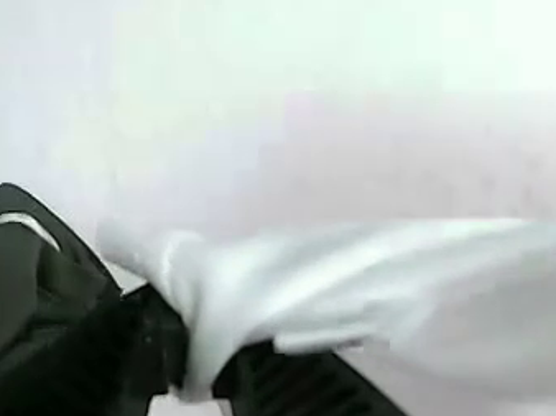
Estimate depth: the point at x=63, y=104.
(A) 25.5 cm
(B) 58.0 cm
(C) 38.4 cm
(D) 87.5 cm
Answer:
(C) 38.4 cm
What is the depth value of the point at x=249, y=334?
(A) 11.8 cm
(B) 7.8 cm
(C) 17.7 cm
Answer:
(A) 11.8 cm
How much distance separates the camera from the point at x=420, y=216?
(A) 100.2 cm
(B) 58.3 cm
(C) 33.9 cm
Answer:
(C) 33.9 cm
Which object has the greater depth, the point at x=181, y=351 or the point at x=546, y=211?
(A) the point at x=546, y=211
(B) the point at x=181, y=351
Answer:
(A) the point at x=546, y=211
how far the point at x=249, y=334 from the point at x=420, y=216
(A) 60.2 cm
(B) 14.3 cm
(C) 37.3 cm
(D) 23.1 cm
Answer:
(D) 23.1 cm
What is the distance between the camera and the point at x=420, y=183?
(A) 72.8 cm
(B) 34.3 cm
Answer:
(B) 34.3 cm
